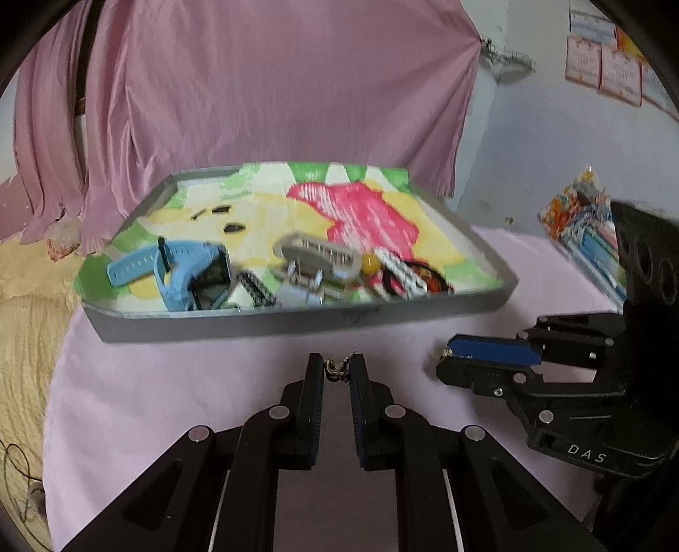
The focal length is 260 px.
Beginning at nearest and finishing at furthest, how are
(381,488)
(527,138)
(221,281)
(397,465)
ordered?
(397,465) → (381,488) → (221,281) → (527,138)

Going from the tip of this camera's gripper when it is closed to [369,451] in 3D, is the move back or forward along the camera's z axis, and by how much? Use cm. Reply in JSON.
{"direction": "back", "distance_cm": 6.3}

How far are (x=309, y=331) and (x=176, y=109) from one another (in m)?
0.896

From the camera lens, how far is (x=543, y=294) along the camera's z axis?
261 millimetres

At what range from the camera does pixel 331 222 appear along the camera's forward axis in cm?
27.7

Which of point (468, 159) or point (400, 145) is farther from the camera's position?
point (468, 159)

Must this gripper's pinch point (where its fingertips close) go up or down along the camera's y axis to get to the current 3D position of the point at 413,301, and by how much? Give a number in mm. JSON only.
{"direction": "up", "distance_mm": 31}

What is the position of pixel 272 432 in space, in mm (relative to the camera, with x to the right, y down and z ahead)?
(-19, 41, 69)

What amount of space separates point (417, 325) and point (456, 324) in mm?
38

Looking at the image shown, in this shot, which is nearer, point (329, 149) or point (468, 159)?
point (329, 149)

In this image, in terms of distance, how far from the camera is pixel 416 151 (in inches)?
37.50

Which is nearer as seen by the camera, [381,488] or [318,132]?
[381,488]

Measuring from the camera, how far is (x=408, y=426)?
0.233 feet

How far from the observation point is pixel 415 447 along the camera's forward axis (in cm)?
6.2

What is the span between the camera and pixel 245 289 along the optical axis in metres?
0.181

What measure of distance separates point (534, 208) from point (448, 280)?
3.533ft

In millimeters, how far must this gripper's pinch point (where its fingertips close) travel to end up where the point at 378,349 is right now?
47

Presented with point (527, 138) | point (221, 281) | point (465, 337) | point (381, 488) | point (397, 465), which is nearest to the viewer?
point (397, 465)

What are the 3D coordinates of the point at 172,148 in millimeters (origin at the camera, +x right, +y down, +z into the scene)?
(-533, -481, 626)

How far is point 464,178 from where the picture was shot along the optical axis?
121.3 centimetres

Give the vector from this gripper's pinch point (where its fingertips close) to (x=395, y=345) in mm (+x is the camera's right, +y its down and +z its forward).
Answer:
(40, -1, 41)

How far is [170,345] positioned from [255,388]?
0.211ft

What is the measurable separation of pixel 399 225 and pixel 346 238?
84 mm

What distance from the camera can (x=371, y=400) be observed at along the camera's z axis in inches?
3.34

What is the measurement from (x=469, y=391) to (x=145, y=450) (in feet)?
0.654

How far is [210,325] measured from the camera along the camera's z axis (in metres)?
0.136

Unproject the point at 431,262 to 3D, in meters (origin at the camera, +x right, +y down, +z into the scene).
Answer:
(0.097, -0.034, 0.251)
